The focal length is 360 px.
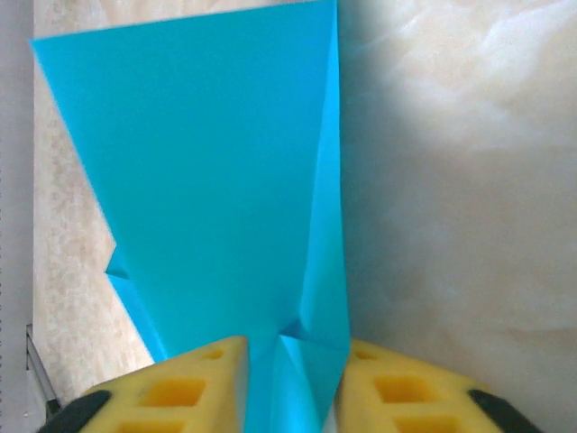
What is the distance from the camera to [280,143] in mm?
94

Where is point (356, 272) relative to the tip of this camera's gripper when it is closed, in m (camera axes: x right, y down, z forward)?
(0.019, -0.020, 0.011)

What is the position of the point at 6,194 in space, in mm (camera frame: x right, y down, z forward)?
(-430, -40, 535)

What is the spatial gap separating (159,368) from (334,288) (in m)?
0.042

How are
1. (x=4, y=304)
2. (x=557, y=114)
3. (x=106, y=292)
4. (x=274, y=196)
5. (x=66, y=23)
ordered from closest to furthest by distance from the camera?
(x=557, y=114) < (x=274, y=196) < (x=106, y=292) < (x=66, y=23) < (x=4, y=304)

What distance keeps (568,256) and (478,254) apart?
0.016 m

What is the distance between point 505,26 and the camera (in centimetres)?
7.5

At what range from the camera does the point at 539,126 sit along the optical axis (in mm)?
71

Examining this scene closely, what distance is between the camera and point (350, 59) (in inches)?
4.10

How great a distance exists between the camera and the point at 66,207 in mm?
367

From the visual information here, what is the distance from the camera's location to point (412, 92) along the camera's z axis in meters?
0.091

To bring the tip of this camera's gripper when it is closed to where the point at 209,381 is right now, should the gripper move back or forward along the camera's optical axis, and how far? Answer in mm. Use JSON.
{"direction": "back", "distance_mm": 25}

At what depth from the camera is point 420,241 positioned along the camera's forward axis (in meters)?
0.090

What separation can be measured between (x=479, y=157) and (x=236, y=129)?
5.9 cm

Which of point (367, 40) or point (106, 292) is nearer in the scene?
point (367, 40)

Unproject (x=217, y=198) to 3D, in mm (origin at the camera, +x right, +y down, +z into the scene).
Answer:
(-19, -6, 94)

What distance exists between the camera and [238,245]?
3.82 inches

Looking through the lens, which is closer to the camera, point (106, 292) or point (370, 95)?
point (370, 95)

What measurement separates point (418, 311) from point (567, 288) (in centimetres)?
3.2

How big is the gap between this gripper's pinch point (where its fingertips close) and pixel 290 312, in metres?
0.012

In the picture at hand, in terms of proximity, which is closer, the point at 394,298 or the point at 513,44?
the point at 513,44

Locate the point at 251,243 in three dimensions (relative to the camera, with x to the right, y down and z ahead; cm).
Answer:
(-1.0, 0.6, 9.7)

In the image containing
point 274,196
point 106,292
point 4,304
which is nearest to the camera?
point 274,196

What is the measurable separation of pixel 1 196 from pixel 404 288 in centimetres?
64.0

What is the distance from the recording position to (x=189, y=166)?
93 millimetres

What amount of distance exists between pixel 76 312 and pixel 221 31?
0.351 m

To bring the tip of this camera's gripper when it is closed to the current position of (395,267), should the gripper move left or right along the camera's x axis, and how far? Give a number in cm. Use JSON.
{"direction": "right", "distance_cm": 2.8}
